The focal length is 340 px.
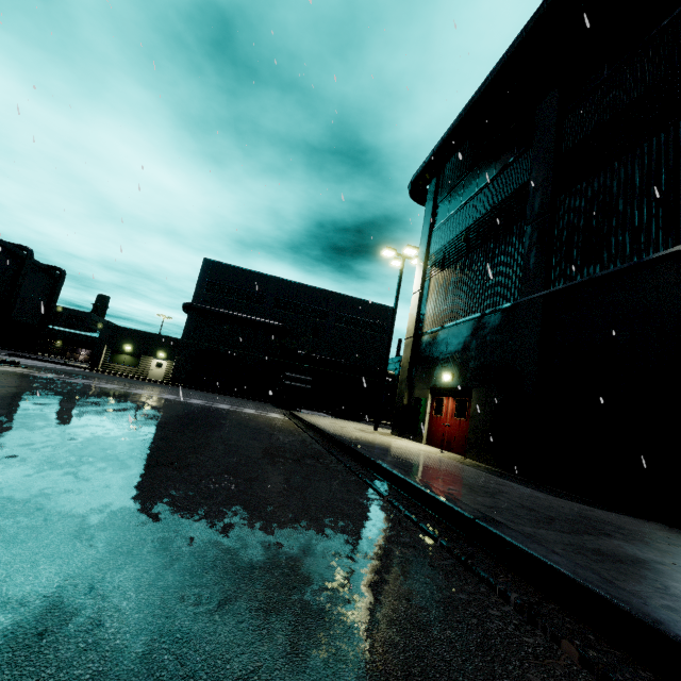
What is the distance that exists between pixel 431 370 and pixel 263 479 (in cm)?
1137

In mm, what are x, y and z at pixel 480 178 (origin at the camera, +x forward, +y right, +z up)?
(14766, 6068, 7037)

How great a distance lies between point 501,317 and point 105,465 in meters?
11.0

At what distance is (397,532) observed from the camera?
357 cm

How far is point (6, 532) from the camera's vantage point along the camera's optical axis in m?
2.18

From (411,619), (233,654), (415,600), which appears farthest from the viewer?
(415,600)

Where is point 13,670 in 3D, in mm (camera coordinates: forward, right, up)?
(1266, -1216, -1228)

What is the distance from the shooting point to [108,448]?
15.7 ft

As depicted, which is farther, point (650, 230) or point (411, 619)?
point (650, 230)

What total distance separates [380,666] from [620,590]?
1.92 meters

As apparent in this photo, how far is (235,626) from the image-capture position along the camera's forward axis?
5.65 feet

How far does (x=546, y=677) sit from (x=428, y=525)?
80.1 inches

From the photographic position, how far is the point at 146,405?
1127cm

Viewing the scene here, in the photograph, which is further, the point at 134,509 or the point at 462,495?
the point at 462,495

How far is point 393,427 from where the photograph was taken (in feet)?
55.4

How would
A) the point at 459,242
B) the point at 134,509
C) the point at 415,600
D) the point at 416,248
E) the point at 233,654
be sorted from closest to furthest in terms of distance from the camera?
the point at 233,654
the point at 415,600
the point at 134,509
the point at 459,242
the point at 416,248

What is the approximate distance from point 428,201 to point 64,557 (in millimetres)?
20430

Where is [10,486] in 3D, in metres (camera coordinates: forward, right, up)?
(2.88, -2.80, -1.24)

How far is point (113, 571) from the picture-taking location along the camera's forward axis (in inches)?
78.0

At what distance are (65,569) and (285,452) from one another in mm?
5455

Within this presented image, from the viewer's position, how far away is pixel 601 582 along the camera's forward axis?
2449mm

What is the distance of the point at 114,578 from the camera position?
6.31ft

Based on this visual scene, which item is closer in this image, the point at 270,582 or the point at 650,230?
the point at 270,582
